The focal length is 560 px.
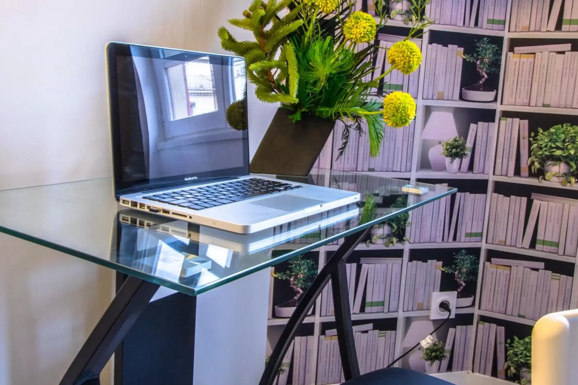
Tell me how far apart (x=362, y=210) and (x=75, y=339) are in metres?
0.77

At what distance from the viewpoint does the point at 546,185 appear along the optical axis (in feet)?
7.49

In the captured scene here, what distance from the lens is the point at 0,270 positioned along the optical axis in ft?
3.82

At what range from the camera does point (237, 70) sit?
1337mm

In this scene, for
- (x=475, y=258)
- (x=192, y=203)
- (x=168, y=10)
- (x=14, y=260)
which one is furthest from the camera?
(x=475, y=258)

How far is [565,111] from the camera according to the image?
222 centimetres

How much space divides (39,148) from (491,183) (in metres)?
1.82

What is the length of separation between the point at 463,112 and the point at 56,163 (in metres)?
1.65

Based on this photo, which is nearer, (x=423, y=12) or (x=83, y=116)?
(x=83, y=116)

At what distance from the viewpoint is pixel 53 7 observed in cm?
114

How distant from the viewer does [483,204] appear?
2372 millimetres

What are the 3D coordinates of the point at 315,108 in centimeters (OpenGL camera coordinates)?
(7, 21, -142)

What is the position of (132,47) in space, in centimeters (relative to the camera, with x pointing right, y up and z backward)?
(-30, 28, -105)

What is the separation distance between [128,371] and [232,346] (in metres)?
0.64

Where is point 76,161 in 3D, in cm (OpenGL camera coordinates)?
(-48, 7, -126)

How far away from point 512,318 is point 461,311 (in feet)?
0.70

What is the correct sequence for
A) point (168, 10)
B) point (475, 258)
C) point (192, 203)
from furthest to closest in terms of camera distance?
1. point (475, 258)
2. point (168, 10)
3. point (192, 203)

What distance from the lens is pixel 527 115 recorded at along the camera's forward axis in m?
2.29

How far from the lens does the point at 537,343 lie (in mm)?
657

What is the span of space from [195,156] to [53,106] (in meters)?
0.32

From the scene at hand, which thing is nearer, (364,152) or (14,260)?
(14,260)

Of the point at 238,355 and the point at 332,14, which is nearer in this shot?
the point at 332,14

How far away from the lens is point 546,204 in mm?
2293
